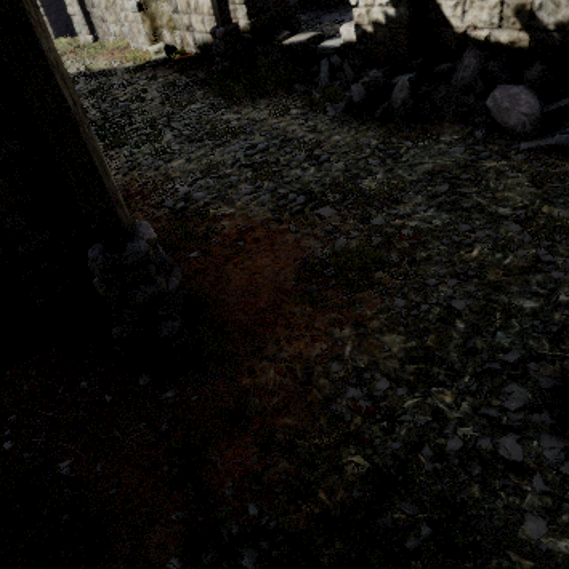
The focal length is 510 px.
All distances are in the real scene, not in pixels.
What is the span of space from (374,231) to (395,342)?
1.93m

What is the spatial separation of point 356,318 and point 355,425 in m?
1.30

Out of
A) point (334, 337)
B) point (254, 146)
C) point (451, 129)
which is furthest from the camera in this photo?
point (254, 146)

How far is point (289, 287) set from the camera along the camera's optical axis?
5802mm

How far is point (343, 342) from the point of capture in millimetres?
5001

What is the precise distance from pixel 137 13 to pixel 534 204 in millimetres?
14338

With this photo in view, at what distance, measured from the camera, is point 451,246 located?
596 centimetres

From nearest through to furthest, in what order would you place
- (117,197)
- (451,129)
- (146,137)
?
(117,197) → (451,129) → (146,137)

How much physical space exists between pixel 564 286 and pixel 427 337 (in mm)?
1495

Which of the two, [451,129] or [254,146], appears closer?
[451,129]

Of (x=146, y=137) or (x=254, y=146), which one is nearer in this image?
(x=254, y=146)

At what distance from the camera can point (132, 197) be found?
324 inches

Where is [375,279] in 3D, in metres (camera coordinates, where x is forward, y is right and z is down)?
(5.68, 0.98, -0.05)

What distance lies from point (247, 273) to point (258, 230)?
951mm

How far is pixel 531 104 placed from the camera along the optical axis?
25.7 ft

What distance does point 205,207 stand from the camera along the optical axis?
25.0 feet

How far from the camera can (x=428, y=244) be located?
6050 millimetres

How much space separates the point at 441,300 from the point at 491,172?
279cm

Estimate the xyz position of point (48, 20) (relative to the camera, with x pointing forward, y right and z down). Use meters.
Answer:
(21.39, -10.16, -11.37)

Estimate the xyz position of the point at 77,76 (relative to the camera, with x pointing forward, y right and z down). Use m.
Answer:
(15.55, -6.46, -6.48)

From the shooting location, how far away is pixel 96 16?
18.7 m

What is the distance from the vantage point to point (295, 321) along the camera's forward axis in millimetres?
5306
